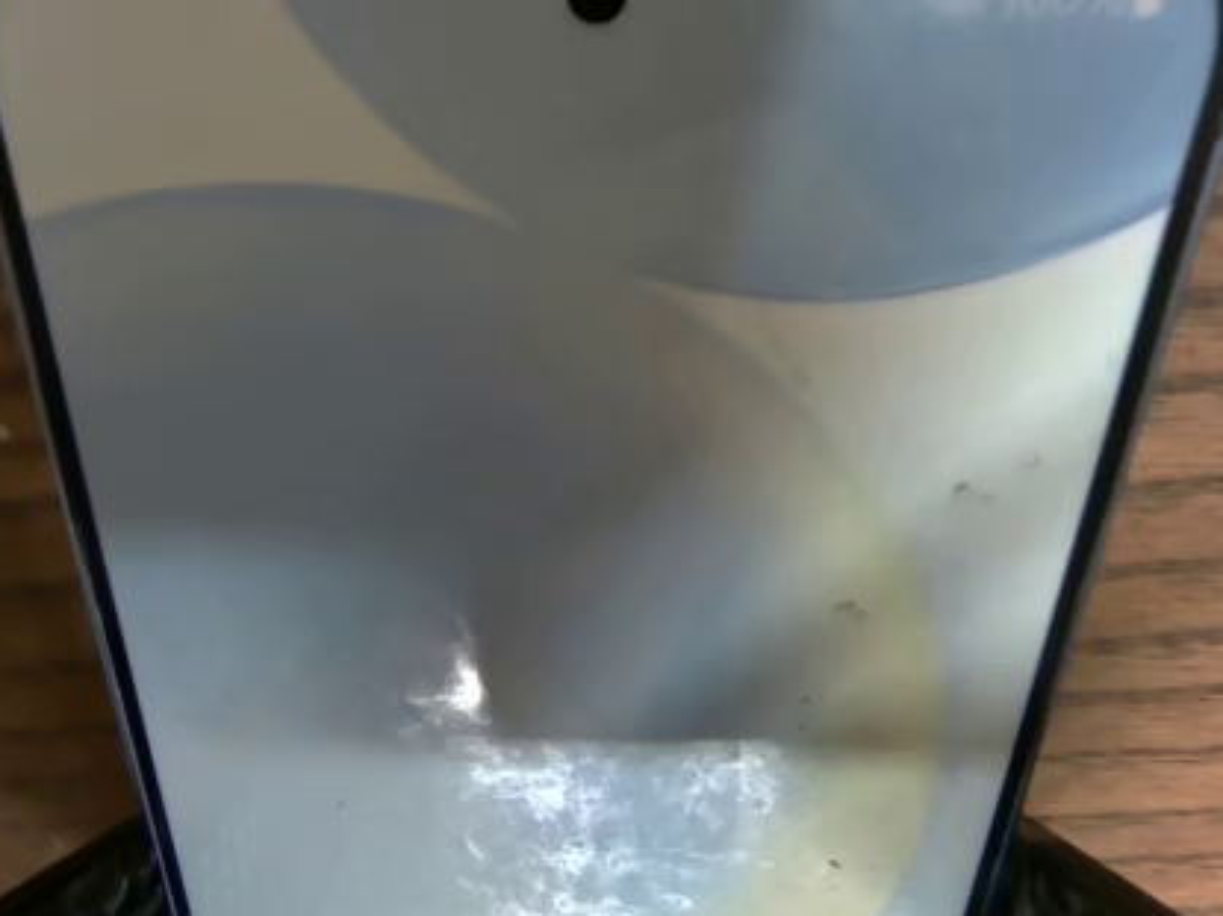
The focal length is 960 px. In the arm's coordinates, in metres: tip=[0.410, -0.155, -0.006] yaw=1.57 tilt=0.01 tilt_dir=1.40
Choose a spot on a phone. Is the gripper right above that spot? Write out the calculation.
Phone: pixel (593, 322)
Going straight down, the gripper lands at: (532, 870)
Gap right in the image ≈ 0.003 m
Gap up in the image ≈ 0.058 m
Image right, in the arm's axes = (cos(yaw), sin(yaw)) = (cos(1.57), sin(1.57)) = (0.001, 1.000)
Image up, in the arm's axes = (-sin(yaw), cos(yaw)) = (-1.000, 0.001)
Move = gap right · image right + gap up · image up = 0.003 · (0.001, 1.000) + 0.058 · (-1.000, 0.001) = (-0.058, 0.003) m
New position = tip + move = (0.410, -0.155) + (-0.058, 0.003) = (0.352, -0.152) m
Distance to move = √((-0.058)² + 0.003²) = 0.058 m
Lined up (within 0.02 m)? 0.058 ≥ 0.02, so no
